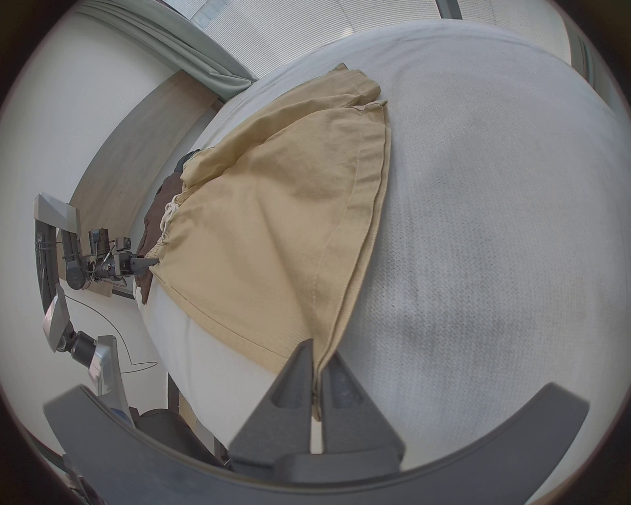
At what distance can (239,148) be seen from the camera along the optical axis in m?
0.204

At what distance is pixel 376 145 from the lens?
111mm

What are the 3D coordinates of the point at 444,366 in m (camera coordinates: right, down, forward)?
(0.065, 0.057, 0.063)

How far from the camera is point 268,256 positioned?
5.46 inches

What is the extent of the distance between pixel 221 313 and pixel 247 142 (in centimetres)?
21.1

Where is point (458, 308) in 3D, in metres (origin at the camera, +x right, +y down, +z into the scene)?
(0.073, 0.028, 0.069)

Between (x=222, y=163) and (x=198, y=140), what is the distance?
88.1cm

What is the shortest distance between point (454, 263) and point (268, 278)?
126 millimetres

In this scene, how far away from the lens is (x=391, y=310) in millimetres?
86

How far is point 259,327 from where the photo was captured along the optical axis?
125 mm

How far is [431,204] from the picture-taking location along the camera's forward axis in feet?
0.296

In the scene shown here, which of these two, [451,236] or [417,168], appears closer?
[451,236]

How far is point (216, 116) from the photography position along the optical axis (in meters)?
0.831

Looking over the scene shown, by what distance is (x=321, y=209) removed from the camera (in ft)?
0.401

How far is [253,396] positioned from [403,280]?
14.4cm

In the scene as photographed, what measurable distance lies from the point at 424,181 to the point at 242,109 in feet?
2.234

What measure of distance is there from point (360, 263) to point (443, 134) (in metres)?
0.125

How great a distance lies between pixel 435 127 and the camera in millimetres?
102

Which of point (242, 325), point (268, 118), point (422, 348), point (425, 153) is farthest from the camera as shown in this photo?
point (268, 118)

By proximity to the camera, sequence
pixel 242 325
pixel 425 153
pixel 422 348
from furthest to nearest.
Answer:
1. pixel 242 325
2. pixel 425 153
3. pixel 422 348

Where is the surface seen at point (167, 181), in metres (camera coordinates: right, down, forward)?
(-0.520, -0.255, 0.458)

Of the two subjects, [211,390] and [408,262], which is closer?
[408,262]

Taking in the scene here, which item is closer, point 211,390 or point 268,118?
point 211,390
